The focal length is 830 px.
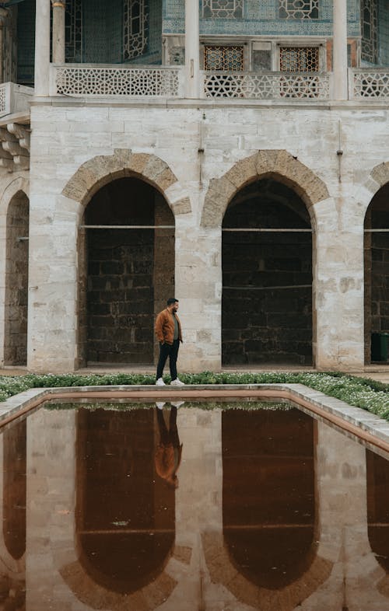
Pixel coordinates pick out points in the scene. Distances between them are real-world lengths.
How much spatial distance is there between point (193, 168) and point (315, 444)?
1031cm

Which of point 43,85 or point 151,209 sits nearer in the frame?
point 43,85

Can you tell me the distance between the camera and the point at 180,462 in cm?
685

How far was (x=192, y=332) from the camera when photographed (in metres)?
16.9

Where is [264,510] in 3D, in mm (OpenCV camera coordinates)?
(434, 1277, 5152)

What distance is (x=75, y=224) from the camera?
17.0 metres

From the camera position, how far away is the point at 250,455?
7.12 metres

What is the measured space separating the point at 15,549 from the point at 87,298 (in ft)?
56.3

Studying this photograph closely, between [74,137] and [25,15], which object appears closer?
[74,137]

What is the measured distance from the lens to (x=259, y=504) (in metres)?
5.31

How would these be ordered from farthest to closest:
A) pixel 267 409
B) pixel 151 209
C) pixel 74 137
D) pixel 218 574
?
pixel 151 209, pixel 74 137, pixel 267 409, pixel 218 574

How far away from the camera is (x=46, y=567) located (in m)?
4.04

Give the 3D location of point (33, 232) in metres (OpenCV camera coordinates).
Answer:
(-3.32, -1.51, 17.02)

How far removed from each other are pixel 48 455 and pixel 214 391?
19.3 ft

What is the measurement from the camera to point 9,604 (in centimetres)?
351

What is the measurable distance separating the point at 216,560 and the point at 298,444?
3.63 metres

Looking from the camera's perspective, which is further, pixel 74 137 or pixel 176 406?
pixel 74 137

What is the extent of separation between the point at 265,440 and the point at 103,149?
414 inches

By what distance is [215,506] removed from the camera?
17.3 ft

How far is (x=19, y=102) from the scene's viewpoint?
18516mm

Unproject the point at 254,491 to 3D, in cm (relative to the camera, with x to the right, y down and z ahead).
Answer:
(42, 129, 574)

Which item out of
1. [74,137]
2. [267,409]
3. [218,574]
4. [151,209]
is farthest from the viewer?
[151,209]

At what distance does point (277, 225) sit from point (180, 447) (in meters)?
14.4
